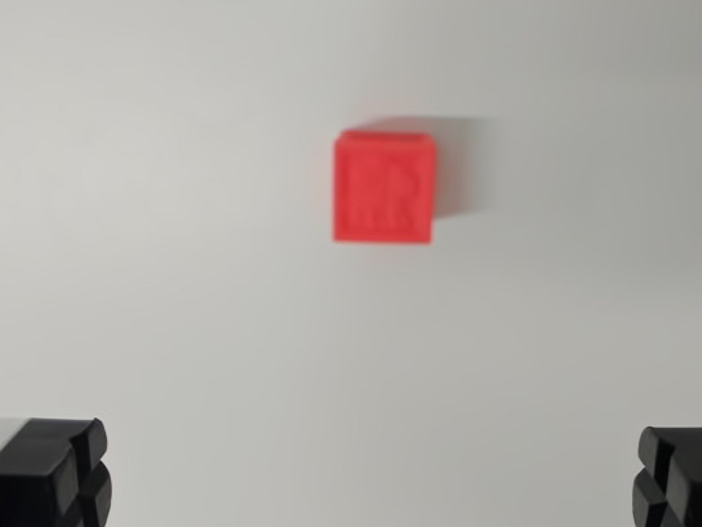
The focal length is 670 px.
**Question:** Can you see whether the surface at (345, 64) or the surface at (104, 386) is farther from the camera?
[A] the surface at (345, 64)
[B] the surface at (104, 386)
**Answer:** [B]

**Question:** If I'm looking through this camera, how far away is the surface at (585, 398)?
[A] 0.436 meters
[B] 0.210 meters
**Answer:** [A]

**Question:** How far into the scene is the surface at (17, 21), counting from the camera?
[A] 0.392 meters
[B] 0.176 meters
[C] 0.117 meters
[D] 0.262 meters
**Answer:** [A]

